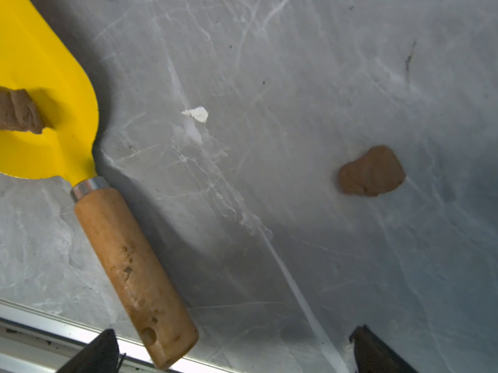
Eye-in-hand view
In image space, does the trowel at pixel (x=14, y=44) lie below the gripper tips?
No.

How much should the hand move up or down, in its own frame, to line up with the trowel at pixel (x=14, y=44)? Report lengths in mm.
Move the gripper 102 mm up.

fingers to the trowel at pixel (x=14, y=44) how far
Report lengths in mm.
About 169 mm straight-line.

